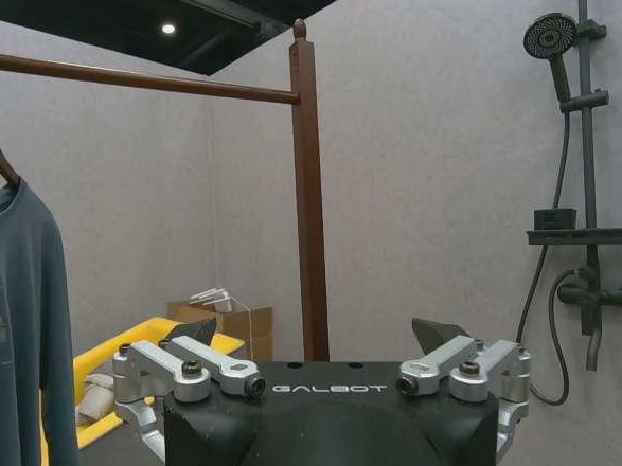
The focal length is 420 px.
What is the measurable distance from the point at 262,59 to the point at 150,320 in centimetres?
154.5

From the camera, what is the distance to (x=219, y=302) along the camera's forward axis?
2.44 meters

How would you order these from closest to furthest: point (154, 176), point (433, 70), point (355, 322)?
point (433, 70) → point (355, 322) → point (154, 176)

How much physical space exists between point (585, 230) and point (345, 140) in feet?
3.11

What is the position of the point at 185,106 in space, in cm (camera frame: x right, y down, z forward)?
(-77.4, -78.5, 252.3)

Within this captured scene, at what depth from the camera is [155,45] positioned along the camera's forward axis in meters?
5.92

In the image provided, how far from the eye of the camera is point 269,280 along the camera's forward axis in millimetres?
2211

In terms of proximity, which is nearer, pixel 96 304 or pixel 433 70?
pixel 433 70

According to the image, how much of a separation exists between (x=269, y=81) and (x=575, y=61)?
55.55 inches

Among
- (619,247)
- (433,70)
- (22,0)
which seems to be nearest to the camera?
(619,247)

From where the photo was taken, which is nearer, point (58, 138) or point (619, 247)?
point (619, 247)

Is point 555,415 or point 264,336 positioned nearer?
point 555,415

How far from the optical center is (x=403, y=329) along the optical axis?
62.52 inches

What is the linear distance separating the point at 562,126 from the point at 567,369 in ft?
2.34

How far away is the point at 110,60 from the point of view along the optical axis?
7.140ft

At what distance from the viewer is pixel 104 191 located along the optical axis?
7.130 feet

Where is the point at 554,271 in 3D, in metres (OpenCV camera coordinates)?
(0.720, 0.114, 1.248)

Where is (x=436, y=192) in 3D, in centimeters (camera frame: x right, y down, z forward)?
(44.4, -14.7, 149.3)

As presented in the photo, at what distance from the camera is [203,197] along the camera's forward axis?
8.467 feet

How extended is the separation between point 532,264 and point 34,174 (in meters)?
2.16

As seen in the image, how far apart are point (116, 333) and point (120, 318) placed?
0.08m

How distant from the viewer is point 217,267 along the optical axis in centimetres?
258.5

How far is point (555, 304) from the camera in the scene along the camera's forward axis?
1248mm
